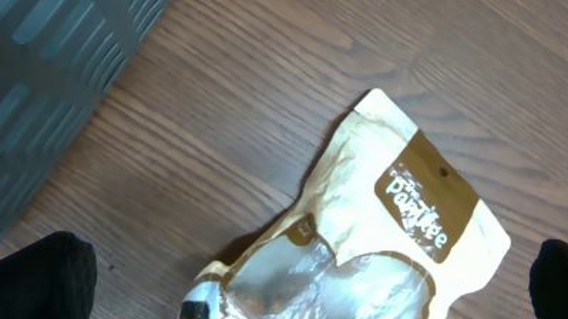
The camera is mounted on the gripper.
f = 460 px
The off-center distance of the beige snack pouch @ (387,242) from the gripper centerline is 50mm right.
Looking through the camera, the beige snack pouch @ (387,242) is about 294mm away.
